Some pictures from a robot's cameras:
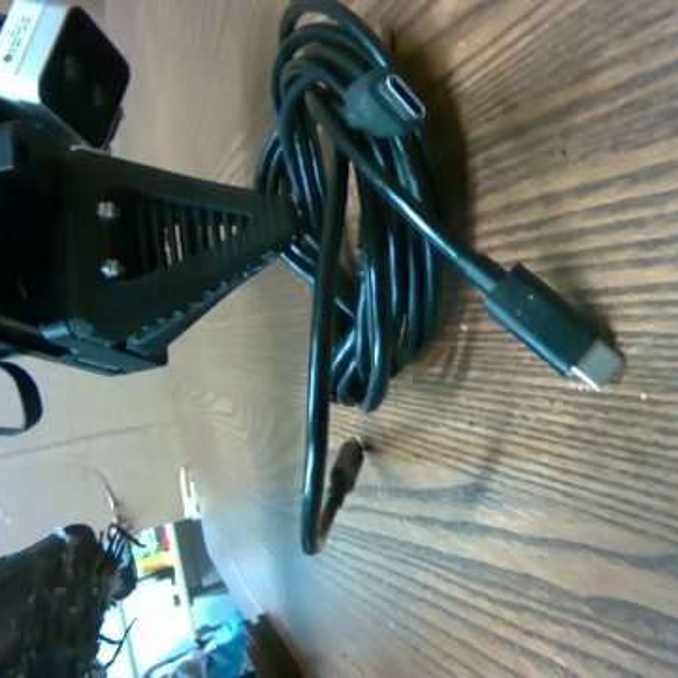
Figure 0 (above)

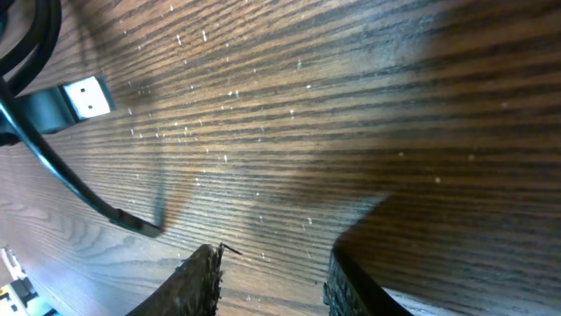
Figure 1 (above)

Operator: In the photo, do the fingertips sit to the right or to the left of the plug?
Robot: right
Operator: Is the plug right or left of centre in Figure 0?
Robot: right
